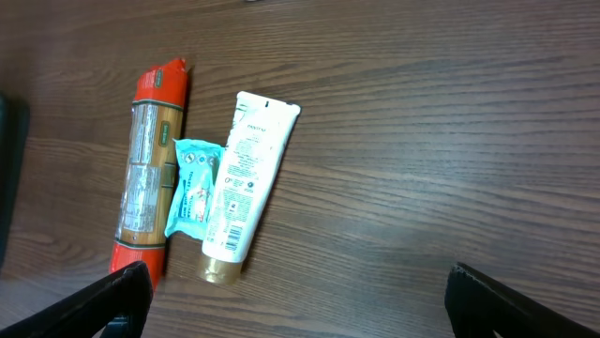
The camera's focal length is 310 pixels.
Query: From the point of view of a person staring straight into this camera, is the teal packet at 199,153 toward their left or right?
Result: right
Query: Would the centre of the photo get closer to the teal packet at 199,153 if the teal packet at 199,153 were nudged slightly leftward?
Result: no
